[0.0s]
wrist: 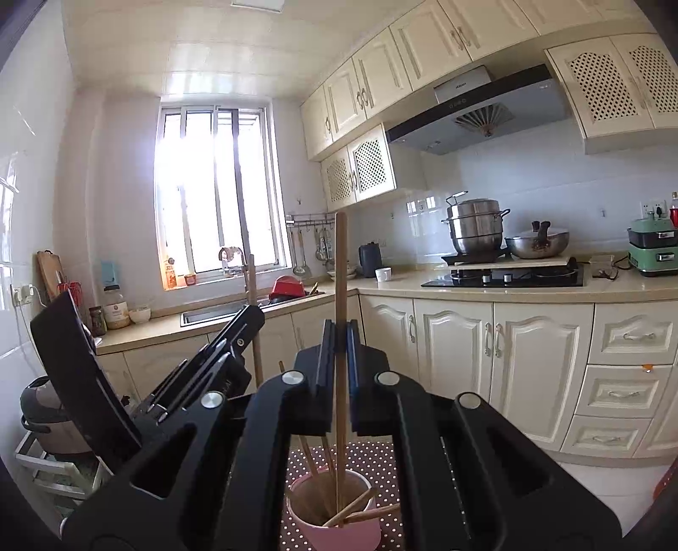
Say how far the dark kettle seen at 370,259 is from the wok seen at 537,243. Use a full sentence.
The vector from the dark kettle seen at 370,259 to the wok seen at 537,243 has a length of 46.1 in.
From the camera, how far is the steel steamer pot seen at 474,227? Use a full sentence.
The steel steamer pot seen at 474,227 lies at roughly 43.0 in from the camera.
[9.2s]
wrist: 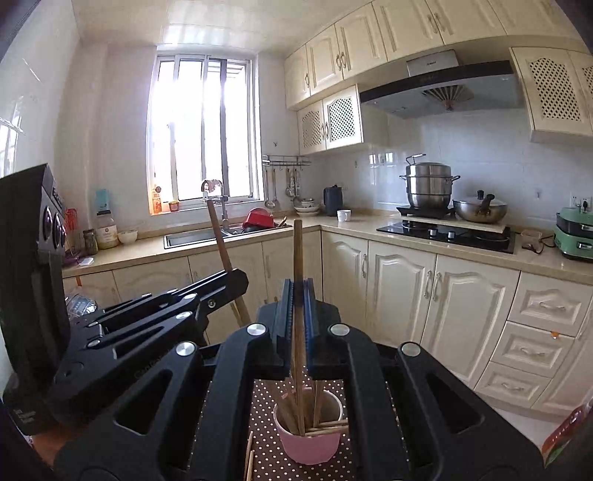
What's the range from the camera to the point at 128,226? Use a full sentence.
From the look of it, the point at 128,226 is 50.4 in from the camera.
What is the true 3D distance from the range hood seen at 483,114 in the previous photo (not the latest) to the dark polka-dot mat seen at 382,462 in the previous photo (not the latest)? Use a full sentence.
Measured point to point, the range hood seen at 483,114 in the previous photo (not the latest) and the dark polka-dot mat seen at 382,462 in the previous photo (not the latest) are 52.1 in apart.
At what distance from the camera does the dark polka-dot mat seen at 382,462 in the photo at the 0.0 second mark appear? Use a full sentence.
Along the camera's viewing axis, the dark polka-dot mat seen at 382,462 in the photo at the 0.0 second mark is 12.1 in out.
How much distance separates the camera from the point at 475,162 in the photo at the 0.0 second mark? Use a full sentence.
The estimated depth of the point at 475,162 in the photo at the 0.0 second mark from the camera is 52.7 in.
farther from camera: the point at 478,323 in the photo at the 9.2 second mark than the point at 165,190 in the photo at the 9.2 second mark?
no
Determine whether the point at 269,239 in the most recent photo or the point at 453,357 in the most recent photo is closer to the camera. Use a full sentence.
Out of the point at 269,239 in the most recent photo and the point at 453,357 in the most recent photo, closest to the camera is the point at 453,357 in the most recent photo.
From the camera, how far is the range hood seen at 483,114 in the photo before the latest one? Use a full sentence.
From the lens, the range hood seen at 483,114 in the photo before the latest one is about 37.3 in away.
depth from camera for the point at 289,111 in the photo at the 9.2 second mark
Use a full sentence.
The distance between the lens and the point at 289,111 in the photo at the 9.2 second mark is 76.0 in.
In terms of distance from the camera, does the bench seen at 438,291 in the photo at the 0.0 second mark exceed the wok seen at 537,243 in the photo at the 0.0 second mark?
yes
